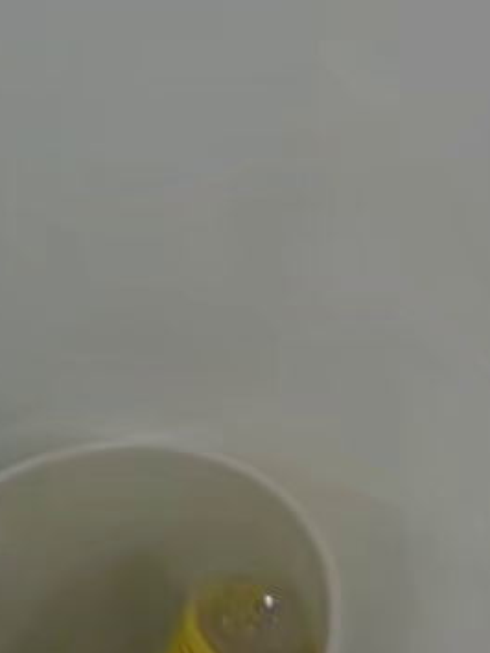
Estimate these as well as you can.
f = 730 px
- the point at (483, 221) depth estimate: 33.3 centimetres
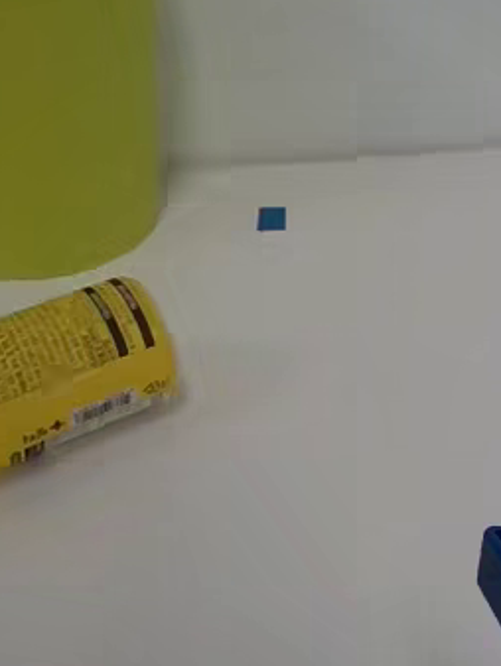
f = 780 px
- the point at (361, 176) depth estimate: 59.9 centimetres
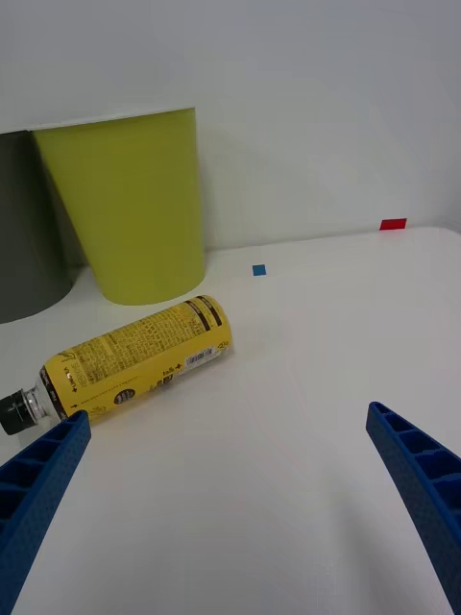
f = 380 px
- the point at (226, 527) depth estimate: 23.5 centimetres
